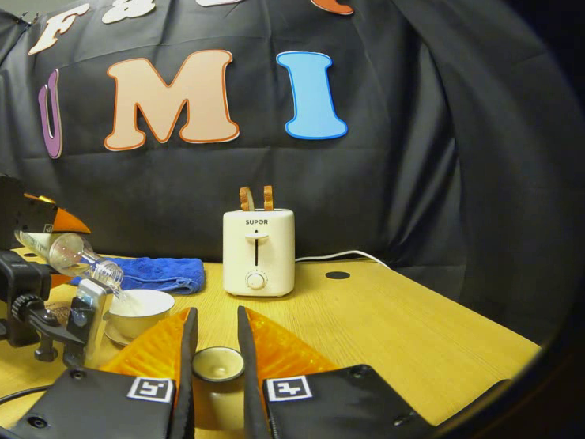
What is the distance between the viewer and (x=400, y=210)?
663mm

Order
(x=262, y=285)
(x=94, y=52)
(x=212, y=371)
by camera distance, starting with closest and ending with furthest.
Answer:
1. (x=212, y=371)
2. (x=262, y=285)
3. (x=94, y=52)

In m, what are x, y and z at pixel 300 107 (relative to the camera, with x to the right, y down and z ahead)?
(0.035, -0.323, 0.595)

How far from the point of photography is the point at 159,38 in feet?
1.616

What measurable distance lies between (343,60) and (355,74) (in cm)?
6.1

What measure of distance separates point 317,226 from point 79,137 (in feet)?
2.459

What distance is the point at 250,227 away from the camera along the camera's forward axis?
0.408 m

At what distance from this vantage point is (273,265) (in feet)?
1.360

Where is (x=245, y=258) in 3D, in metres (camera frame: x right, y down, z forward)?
(-0.077, 0.074, 0.414)

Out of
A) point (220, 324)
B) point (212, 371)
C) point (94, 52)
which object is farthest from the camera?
point (94, 52)

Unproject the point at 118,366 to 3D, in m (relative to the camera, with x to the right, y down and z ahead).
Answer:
(-0.060, 0.069, 0.065)

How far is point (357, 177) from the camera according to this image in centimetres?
63.6

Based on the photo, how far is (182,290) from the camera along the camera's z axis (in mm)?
414

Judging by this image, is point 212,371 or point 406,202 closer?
point 212,371

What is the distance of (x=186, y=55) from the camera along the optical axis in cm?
52.1

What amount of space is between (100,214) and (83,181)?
12.9cm

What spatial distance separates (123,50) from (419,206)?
1.037 m

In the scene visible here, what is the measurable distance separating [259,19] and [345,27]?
0.920ft

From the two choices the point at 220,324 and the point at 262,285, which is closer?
the point at 220,324

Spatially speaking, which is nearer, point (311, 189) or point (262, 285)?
point (262, 285)

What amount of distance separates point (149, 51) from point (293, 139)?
533 millimetres

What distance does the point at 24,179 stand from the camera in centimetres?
48.1

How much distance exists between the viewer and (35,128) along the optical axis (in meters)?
0.462
